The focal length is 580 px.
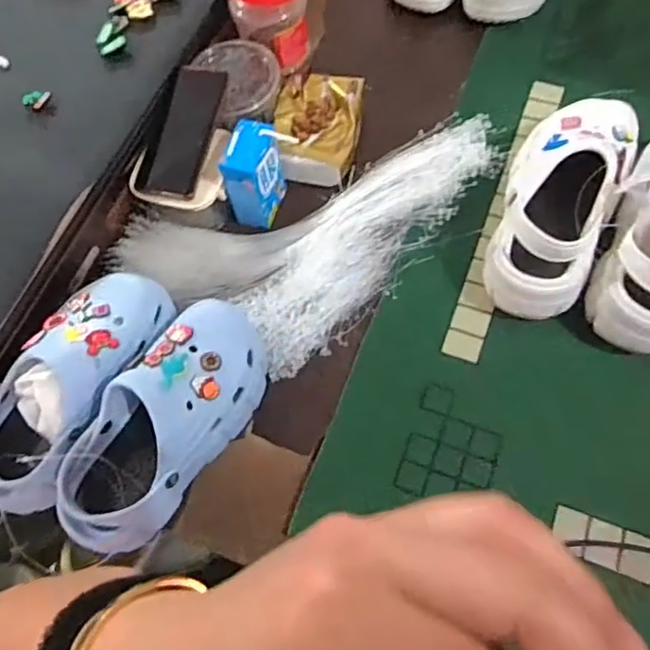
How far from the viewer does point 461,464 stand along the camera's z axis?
570 mm

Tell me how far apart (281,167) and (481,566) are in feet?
1.961

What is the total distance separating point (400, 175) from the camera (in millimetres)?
688

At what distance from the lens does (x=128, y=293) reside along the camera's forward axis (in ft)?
1.915

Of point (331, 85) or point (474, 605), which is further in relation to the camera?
point (331, 85)

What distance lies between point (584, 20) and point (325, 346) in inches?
22.59

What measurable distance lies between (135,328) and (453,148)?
0.424m

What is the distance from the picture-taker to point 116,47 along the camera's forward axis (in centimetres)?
67.4

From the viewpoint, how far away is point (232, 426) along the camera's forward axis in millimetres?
562

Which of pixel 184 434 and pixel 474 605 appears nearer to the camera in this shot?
pixel 474 605

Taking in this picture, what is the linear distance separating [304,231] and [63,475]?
35.5 centimetres

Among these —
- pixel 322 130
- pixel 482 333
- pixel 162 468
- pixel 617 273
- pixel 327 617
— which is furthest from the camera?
pixel 322 130

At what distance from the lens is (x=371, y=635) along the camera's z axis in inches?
4.89

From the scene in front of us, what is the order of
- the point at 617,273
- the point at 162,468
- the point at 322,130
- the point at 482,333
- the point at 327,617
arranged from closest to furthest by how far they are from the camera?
the point at 327,617, the point at 162,468, the point at 617,273, the point at 482,333, the point at 322,130

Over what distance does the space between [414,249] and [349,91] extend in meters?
0.212

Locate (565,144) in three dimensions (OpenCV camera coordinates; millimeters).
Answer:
(244, -184, 598)

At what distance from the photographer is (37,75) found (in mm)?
673

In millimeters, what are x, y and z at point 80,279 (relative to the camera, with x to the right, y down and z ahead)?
(-276, -51, 650)

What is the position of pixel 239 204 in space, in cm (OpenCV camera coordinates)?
(-9.9, -13.8, 66.9)

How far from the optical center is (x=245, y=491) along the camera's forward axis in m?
0.646

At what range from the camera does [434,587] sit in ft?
0.446

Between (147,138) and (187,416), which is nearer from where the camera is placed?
(187,416)

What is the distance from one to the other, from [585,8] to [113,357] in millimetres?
747
